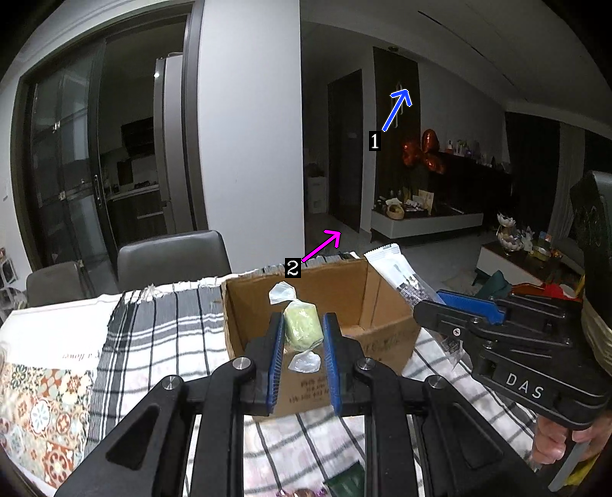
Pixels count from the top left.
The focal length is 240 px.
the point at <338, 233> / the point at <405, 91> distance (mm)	1969
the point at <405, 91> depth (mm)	1977
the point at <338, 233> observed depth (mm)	2922
